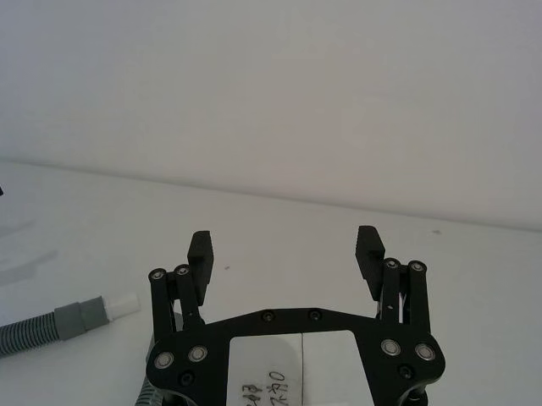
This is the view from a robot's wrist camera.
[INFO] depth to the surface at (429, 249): 43 cm
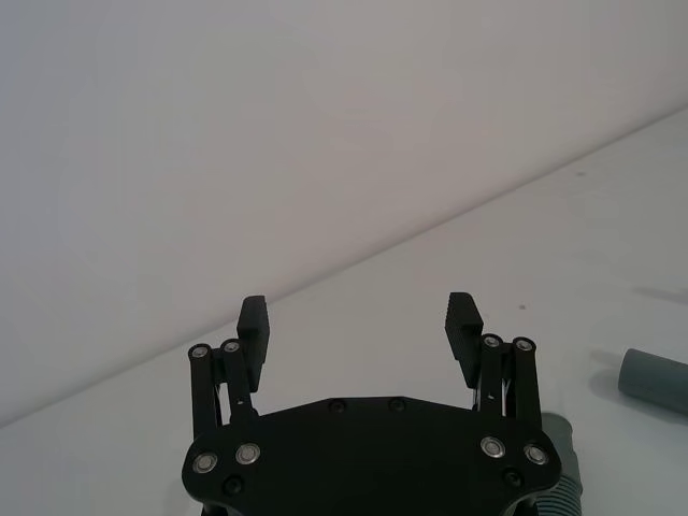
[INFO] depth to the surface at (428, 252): 40 cm
